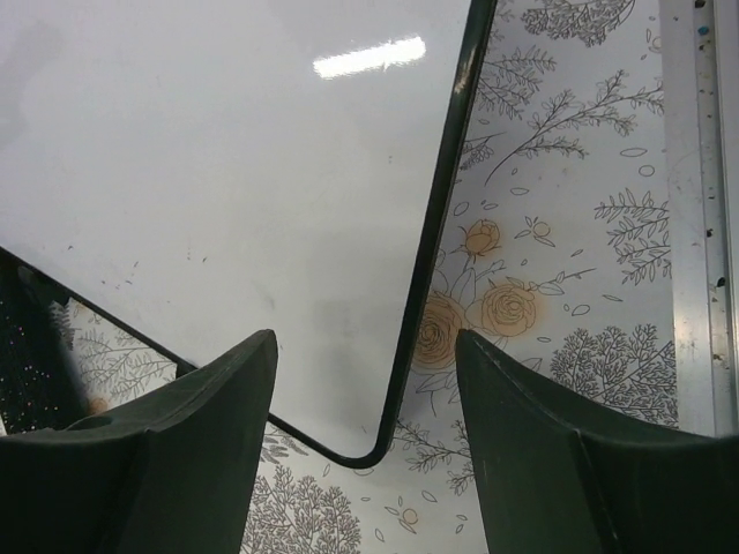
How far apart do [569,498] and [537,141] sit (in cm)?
20.8

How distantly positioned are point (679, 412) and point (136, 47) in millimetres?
274

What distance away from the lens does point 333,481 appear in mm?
240

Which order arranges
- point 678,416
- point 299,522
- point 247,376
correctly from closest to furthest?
point 247,376 < point 678,416 < point 299,522

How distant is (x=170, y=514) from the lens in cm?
7.2

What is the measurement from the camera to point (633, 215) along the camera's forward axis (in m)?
0.214

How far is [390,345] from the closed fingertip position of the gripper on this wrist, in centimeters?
2.0

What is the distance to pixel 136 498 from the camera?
0.201 feet

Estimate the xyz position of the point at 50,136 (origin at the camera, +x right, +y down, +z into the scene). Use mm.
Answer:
(-167, -76, 234)

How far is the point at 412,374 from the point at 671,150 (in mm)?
166

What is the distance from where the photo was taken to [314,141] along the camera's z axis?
0.151 metres

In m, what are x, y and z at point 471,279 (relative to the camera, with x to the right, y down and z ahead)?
(0.052, -0.001, 0.234)

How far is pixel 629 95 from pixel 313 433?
8.89 inches

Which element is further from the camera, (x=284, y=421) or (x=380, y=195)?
(x=284, y=421)

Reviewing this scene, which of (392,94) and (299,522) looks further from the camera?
(299,522)

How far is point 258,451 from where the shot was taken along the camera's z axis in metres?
0.127

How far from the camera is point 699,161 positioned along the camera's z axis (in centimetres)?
21.0

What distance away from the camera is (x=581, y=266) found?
0.716 feet

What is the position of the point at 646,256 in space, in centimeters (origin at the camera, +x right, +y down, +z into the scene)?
(12.9, -1.2, 21.0)

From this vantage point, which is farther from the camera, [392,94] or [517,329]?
[517,329]

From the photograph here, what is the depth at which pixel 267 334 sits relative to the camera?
140 mm

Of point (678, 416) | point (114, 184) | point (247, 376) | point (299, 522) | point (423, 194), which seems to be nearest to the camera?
point (247, 376)

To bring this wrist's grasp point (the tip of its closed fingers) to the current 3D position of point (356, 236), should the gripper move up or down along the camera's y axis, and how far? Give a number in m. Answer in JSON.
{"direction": "up", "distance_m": 0.035}

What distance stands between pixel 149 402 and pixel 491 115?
0.732 ft

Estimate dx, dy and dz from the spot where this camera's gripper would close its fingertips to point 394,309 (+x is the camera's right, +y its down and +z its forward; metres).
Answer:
(0.010, -0.009, 0.011)

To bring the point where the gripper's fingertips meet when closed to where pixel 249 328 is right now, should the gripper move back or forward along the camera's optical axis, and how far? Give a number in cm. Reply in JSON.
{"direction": "forward", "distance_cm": 5.6}

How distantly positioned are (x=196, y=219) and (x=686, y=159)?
0.747ft
